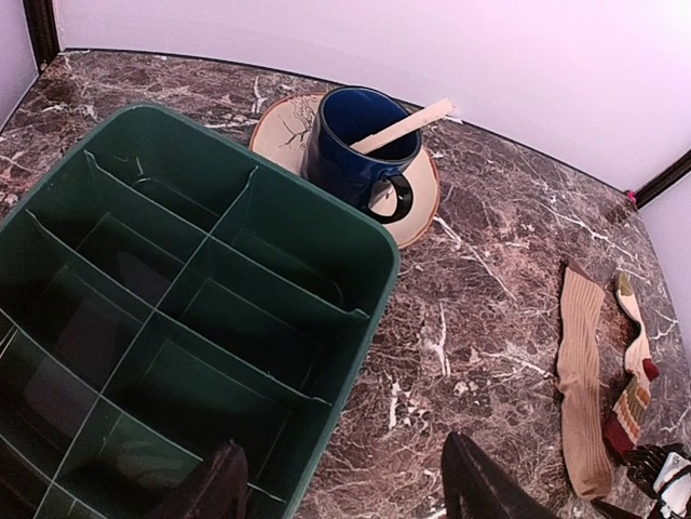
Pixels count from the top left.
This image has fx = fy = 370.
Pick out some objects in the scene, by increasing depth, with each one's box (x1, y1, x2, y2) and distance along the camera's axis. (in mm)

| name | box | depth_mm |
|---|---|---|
| green divided tray | [0, 105, 398, 519] | 209 |
| wooden stick | [351, 98, 455, 155] | 287 |
| dark blue mug | [301, 86, 422, 224] | 311 |
| beige plate | [249, 94, 441, 249] | 358 |

